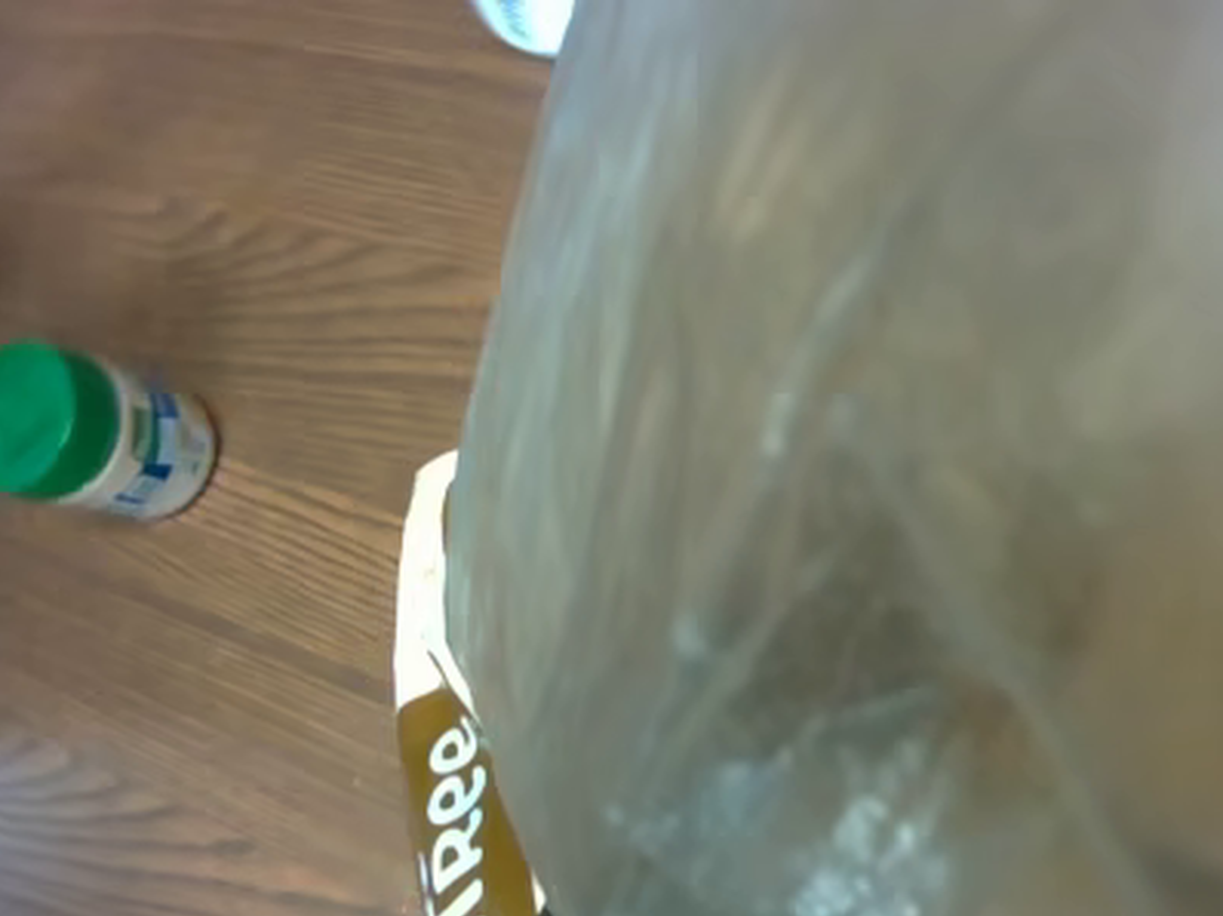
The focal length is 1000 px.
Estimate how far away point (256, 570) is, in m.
0.473
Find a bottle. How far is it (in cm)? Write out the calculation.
Position in the image: (72, 434)
Endpoints: (66, 506), (104, 364)
Apparent size = √((104 - 66)² + (506 - 364)²) = 147 px
Physical size ≈ 6.3 cm
Distance = focal length × physical size / apparent size = 1000 × 6.3 / 147 = 42.9 cm
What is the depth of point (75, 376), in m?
0.411
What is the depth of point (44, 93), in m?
0.551
